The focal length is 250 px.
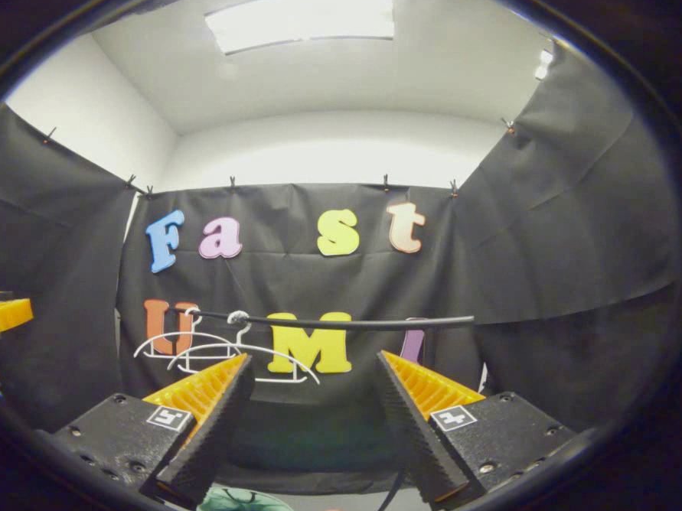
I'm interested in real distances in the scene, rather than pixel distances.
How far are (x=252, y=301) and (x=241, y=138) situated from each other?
6.282 feet

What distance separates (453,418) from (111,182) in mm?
1509

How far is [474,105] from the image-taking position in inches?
72.02

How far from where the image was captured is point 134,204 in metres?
0.952

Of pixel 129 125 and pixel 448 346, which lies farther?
pixel 129 125

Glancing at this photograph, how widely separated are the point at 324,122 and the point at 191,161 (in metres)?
1.351

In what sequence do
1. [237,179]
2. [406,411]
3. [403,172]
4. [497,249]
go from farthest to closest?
[403,172] > [237,179] > [497,249] > [406,411]

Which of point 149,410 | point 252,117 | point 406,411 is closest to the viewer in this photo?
point 149,410

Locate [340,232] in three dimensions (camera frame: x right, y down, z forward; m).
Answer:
(-0.002, -0.119, 1.103)

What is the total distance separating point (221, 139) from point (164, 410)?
2.622 m

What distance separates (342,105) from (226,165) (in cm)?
132.3

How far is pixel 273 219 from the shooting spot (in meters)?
1.103

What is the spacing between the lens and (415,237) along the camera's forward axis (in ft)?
3.725

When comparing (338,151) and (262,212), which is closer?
(262,212)

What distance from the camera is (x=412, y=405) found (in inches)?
3.61

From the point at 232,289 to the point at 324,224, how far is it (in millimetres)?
522

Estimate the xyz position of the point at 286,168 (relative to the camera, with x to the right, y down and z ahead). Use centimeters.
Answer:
(-41.6, -78.6, 180.8)

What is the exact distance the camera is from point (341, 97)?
6.352 feet

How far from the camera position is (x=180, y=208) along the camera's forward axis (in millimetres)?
1031

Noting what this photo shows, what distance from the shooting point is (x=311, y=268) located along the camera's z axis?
102.4cm

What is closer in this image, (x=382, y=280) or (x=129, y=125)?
(x=382, y=280)

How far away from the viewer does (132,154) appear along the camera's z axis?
1.438 metres

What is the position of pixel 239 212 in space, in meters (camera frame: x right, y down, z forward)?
(-0.477, -0.238, 1.087)
